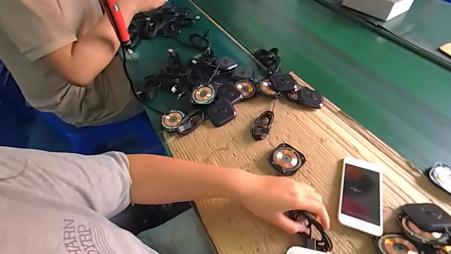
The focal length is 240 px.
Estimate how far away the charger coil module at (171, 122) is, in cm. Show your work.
Edges: (178, 110), (165, 130)
Real size ≈ 5.6 cm
Size in pixels = sqrt((178 - 165)^2 + (130 - 110)^2) = 24 px
Distance from the camera = focal length * real size / size in pixels = 240 * 5.6 / 24 = 56.0 cm
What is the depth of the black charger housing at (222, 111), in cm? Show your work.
Edges: (209, 118), (233, 106)
Real size ≈ 6.0 cm
Size in pixels = sqrt((233 - 209)^2 + (118 - 106)^2) = 27 px
Distance from the camera = focal length * real size / size in pixels = 240 * 6.0 / 27 = 53.3 cm
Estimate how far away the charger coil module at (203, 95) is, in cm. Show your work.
Edges: (191, 94), (216, 94)
Real size ≈ 5.8 cm
Size in pixels = 216 - 191 = 25 px
Distance from the camera = focal length * real size / size in pixels = 240 * 5.8 / 25 = 55.7 cm
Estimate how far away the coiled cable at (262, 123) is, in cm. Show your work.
Edges: (271, 111), (254, 139)
Real size ≈ 7.2 cm
Size in pixels = sqrt((271 - 254)^2 + (139 - 111)^2) = 33 px
Distance from the camera = focal length * real size / size in pixels = 240 * 7.2 / 33 = 52.4 cm
